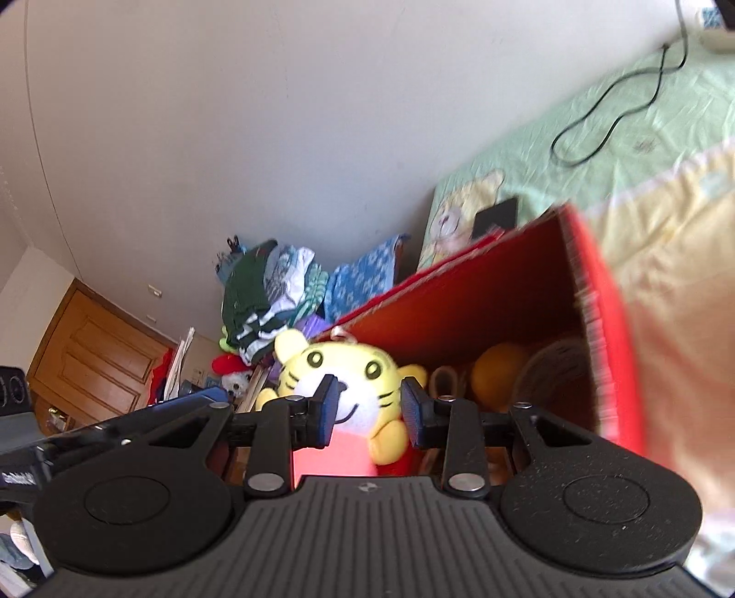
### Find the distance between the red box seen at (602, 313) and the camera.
12.9cm

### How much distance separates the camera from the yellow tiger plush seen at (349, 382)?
29.0cm

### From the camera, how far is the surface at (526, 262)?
21.0cm

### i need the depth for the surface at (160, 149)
72.5cm

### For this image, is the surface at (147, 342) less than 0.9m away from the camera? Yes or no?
No

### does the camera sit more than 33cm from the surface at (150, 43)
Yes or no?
Yes

